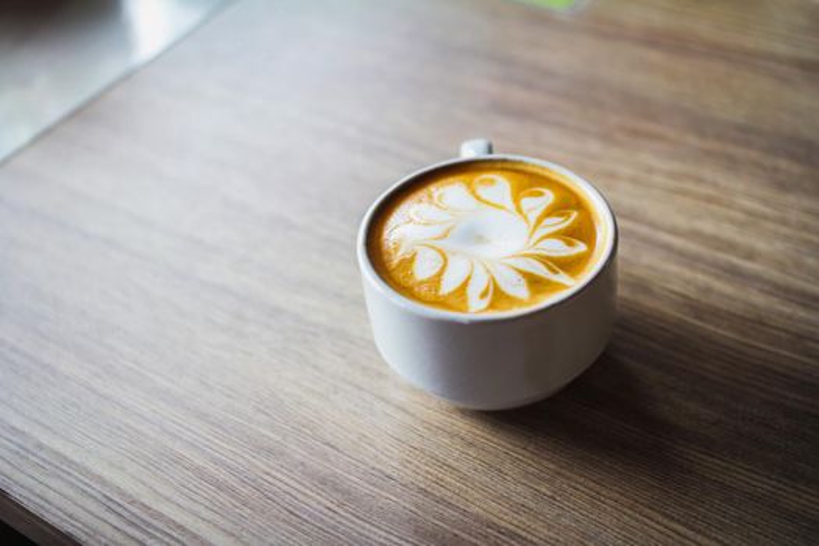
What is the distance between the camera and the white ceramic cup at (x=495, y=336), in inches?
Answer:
19.2 in
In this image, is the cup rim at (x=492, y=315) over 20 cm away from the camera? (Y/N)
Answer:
Y
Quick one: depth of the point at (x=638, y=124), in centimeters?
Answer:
68.4 cm
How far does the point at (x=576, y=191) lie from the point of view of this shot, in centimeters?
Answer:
54.3 cm
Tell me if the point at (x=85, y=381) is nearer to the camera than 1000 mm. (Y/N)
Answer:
Y
